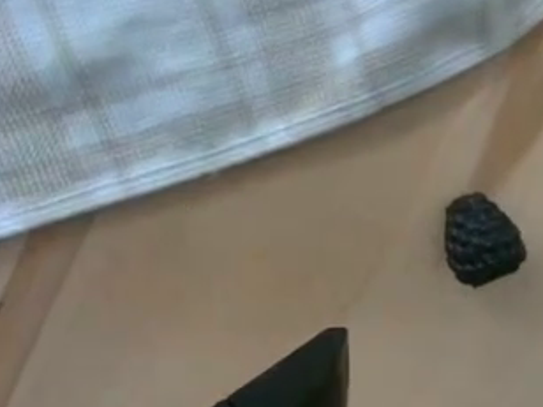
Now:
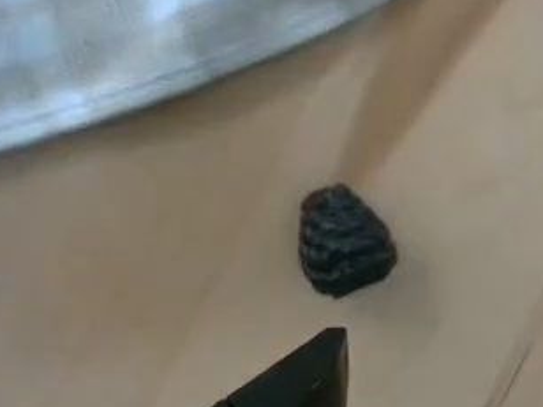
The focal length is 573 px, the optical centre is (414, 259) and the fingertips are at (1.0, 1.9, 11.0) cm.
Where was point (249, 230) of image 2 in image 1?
[404, 229]
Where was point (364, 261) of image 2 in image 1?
[502, 254]
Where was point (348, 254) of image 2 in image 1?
[489, 248]
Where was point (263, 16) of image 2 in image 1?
[421, 59]
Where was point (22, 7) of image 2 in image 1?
[246, 58]
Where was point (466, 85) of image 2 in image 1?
out of view
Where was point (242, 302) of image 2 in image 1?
[397, 289]
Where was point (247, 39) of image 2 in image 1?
[408, 77]
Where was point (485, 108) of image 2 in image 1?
out of view
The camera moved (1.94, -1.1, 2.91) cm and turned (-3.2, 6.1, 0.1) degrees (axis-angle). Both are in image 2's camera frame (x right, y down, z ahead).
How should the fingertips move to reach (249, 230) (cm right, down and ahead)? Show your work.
Match in image 1: (404, 229)
Lens distortion: small
Without the rotation = (404, 229) rotated by (3.2, -6.1, -0.1) degrees = (342, 196)
Parallax in x = 342 − 249 = 93 px
Pixels from centre = 342 − 414 = -72 px
Depth = (focal length × move right − pixels from centre × move ahead) / parallax = (573 × 1.94 − (-72) × 2.91) / 93 = (1111.62 − (-209.52)) / 93 = 1321.14 / 93 = 14.2 cm
Right of the camera = (x − centre x) × depth / focal length = (249 − 414) × 14.2 / 573 = -4.1 cm
Down from the camera = (y − centre y) × depth / focal length = (230 − 259) × 14.2 / 573 = -0.7 cm
Offset = (right, down, depth) − fingertips = (-4.1, -0.7, 14.2) − (1.0, 1.9, 11.0) = (-5.1, -2.6, 3.2) cm
Is that point where the fingertips would close? no
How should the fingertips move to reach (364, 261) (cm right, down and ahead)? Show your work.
Match in image 1: (502, 254)
Lens distortion: small
Without the rotation = (502, 254) rotated by (3.2, -6.1, -0.1) degrees = (440, 222)
Parallax in x = 440 − 364 = 76 px
Pixels from centre = 440 − 414 = 26 px
Depth = (focal length × move right − pixels from centre × move ahead) / parallax = (573 × 1.94 − 26 × 2.91) / 76 = (1111.62 − 75.66) / 76 = 1035.96 / 76 = 13.6 cm
Right of the camera = (x − centre x) × depth / focal length = (364 − 414) × 13.6 / 573 = -1.2 cm
Down from the camera = (y − centre y) × depth / focal length = (261 − 259) × 13.6 / 573 = 0.0 cm
Offset = (right, down, depth) − fingertips = (-1.2, 0.0, 13.6) − (1.0, 1.9, 11.0) = (-2.2, -1.9, 2.6) cm
Is that point where the fingertips would close? no
